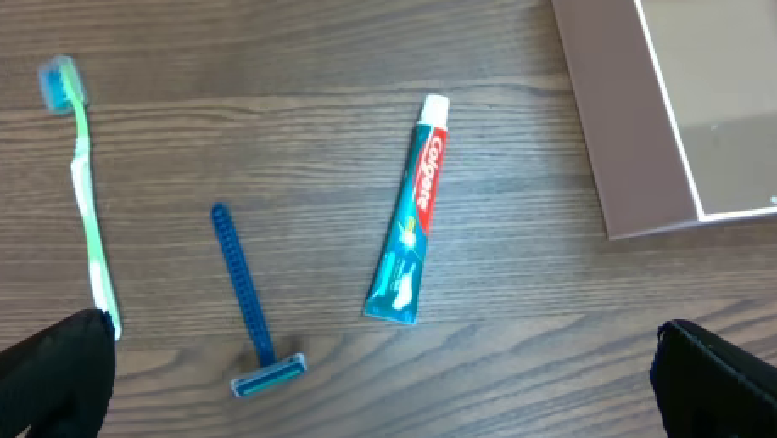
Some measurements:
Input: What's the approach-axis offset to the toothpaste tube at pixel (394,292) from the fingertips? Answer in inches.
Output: Roughly 7.6 inches.
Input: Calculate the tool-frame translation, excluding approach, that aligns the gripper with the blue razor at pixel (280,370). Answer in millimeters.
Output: To line the gripper up with the blue razor at pixel (280,370) in its own frame, it should move 61 millimeters left and 188 millimeters down.
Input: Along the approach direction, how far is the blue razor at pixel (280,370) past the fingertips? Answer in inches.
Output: Close to 6.2 inches.
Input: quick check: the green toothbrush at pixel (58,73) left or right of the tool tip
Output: I'm going with left.
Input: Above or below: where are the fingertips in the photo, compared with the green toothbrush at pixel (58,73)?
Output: The fingertips appear below the green toothbrush at pixel (58,73) in the photo.
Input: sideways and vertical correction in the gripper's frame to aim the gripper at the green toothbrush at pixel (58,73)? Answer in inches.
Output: Go 8.6 inches left and 1.9 inches down.
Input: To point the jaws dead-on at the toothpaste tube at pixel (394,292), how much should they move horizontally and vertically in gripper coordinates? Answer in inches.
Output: The gripper should go 0.2 inches right and 6.3 inches down.
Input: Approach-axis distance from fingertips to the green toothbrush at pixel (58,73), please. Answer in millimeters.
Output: Estimated 277 millimeters.
